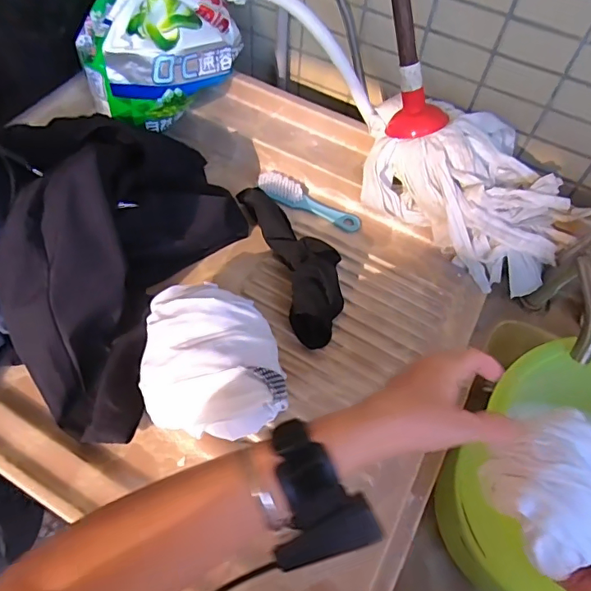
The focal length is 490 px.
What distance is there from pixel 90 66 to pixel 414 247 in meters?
0.504

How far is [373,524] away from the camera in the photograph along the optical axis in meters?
0.310

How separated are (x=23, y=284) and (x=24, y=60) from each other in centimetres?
44.1

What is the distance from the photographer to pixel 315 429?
301mm

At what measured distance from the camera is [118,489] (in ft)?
1.504

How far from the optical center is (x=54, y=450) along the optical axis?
0.471 metres

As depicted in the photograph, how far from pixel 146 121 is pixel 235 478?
58.0 cm

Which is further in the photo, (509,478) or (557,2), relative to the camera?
(557,2)

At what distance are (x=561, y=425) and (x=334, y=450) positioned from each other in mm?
230

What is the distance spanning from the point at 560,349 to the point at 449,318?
139mm

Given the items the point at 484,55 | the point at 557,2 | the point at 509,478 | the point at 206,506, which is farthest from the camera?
the point at 484,55

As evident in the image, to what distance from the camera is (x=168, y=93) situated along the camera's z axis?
682 millimetres

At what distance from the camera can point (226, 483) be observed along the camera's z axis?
11.13 inches

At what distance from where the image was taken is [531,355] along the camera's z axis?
0.633 meters

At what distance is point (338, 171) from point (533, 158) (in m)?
0.321

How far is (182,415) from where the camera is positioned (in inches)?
17.82

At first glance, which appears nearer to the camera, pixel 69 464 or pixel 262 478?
pixel 262 478

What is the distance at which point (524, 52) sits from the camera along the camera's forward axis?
2.185ft

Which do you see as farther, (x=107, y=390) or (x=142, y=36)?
(x=142, y=36)

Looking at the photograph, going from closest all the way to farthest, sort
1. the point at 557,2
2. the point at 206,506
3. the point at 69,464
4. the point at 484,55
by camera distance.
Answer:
1. the point at 206,506
2. the point at 69,464
3. the point at 557,2
4. the point at 484,55

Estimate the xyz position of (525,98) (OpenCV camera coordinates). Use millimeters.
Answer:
(336, -288, 710)

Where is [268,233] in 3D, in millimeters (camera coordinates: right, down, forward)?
(-35, -80, 628)

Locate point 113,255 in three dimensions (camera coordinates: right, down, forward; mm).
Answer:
(-185, -41, 495)
